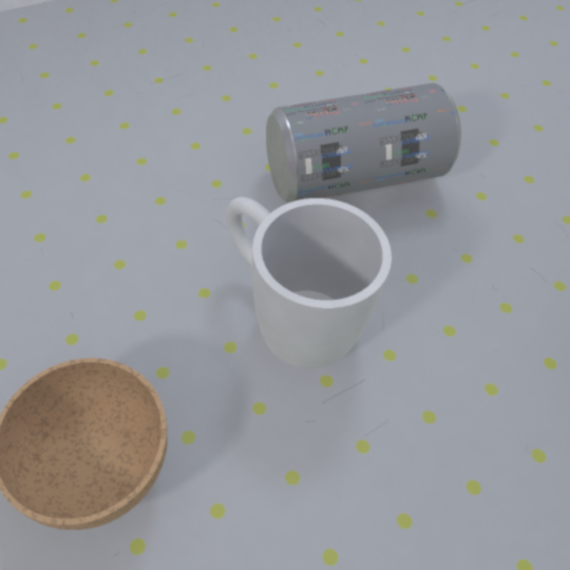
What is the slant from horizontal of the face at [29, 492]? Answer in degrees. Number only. 59
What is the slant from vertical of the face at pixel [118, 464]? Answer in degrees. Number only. 90
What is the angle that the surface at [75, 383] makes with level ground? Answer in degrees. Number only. 73
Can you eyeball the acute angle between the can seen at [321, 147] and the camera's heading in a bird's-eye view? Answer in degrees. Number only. 69
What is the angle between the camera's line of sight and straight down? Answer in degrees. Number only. 35
